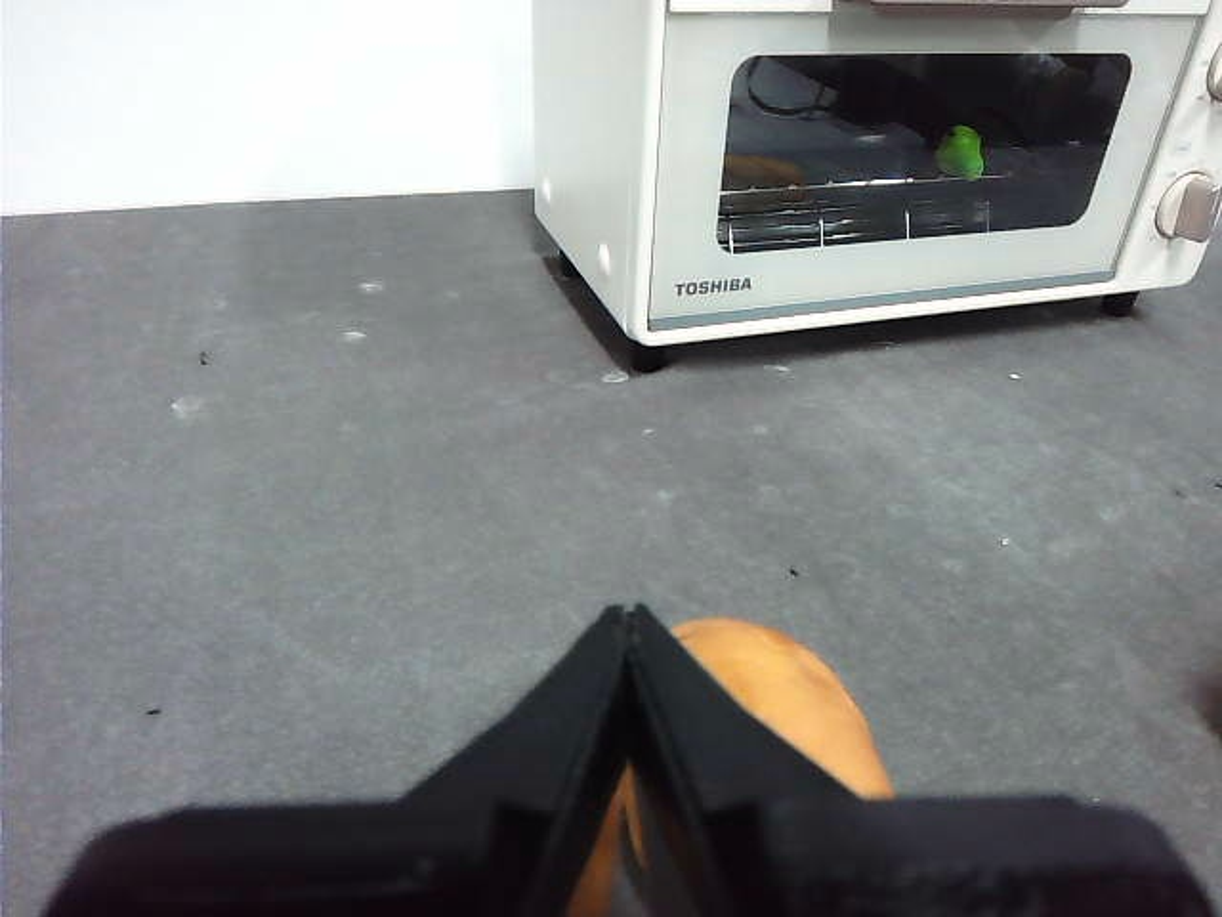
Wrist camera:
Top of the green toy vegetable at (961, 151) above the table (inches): 4.8
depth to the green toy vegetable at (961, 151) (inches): 17.6
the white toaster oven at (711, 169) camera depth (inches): 15.7
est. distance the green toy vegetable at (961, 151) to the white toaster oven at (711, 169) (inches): 5.6
